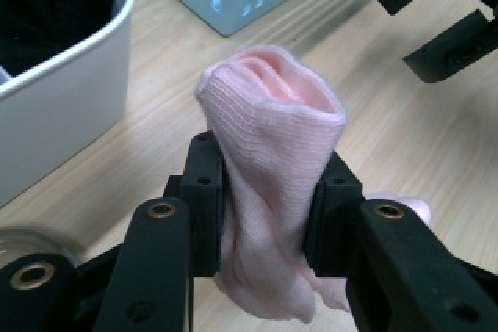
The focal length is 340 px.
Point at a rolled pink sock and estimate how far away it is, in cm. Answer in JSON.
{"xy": [270, 151], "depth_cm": 8.0}
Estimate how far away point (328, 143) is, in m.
0.078
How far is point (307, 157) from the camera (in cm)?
7.8
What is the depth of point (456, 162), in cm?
24.5
